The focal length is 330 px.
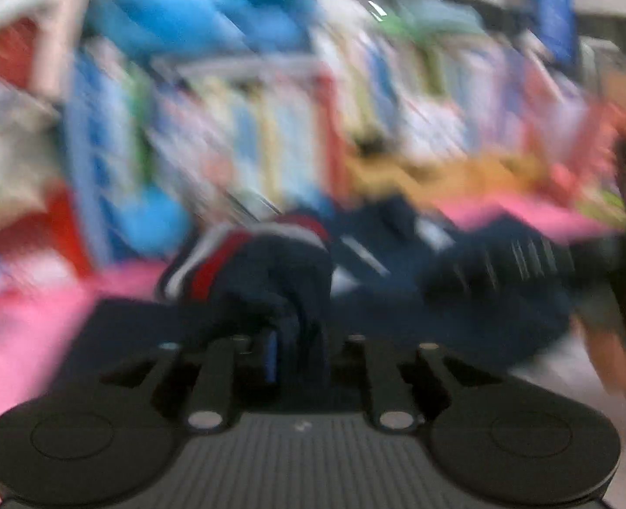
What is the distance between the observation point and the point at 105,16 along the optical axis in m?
0.251

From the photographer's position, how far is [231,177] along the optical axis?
0.412m

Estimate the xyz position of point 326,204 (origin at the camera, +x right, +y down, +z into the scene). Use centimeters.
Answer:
(2.0, -7.3, 47.7)

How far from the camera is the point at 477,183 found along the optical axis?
1.742 ft

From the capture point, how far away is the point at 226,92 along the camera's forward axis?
0.370 meters

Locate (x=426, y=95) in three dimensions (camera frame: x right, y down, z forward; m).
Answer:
(0.202, -0.277, 0.503)

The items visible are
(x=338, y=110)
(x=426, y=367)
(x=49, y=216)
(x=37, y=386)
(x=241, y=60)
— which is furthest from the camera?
(x=338, y=110)

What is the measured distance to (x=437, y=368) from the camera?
0.080 meters

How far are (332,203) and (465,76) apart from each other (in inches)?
14.24

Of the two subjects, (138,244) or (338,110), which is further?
(338,110)

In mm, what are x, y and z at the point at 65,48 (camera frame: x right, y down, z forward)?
(-296, -248, 248)

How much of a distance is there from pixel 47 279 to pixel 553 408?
0.471 meters

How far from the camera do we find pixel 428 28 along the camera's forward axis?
0.505 m

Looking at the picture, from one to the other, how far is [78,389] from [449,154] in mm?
570

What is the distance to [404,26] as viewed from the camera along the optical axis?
1.634 ft

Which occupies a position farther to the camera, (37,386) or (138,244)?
(138,244)

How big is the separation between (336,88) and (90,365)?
0.457m

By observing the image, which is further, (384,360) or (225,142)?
(225,142)

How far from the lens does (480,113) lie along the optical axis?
50.4 cm

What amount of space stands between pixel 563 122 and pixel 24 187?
897 mm

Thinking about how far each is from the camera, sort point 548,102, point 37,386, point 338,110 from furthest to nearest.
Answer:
point 548,102, point 338,110, point 37,386

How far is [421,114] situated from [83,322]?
581 millimetres

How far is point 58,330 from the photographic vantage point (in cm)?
27.0
